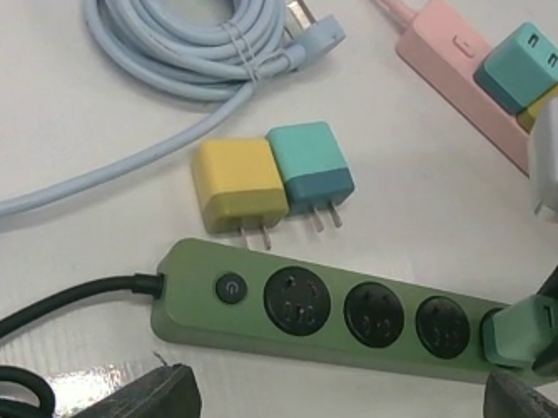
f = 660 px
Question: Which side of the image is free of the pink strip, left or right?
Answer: left

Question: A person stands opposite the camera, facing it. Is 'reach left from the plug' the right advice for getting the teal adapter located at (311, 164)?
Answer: no

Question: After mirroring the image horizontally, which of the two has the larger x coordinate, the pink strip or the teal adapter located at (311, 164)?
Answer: the teal adapter

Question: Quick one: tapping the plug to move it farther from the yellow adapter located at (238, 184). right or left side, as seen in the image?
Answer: left

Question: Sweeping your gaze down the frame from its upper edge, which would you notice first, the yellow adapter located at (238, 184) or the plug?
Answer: the yellow adapter

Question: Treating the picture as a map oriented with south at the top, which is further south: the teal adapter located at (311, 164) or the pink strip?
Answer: the pink strip

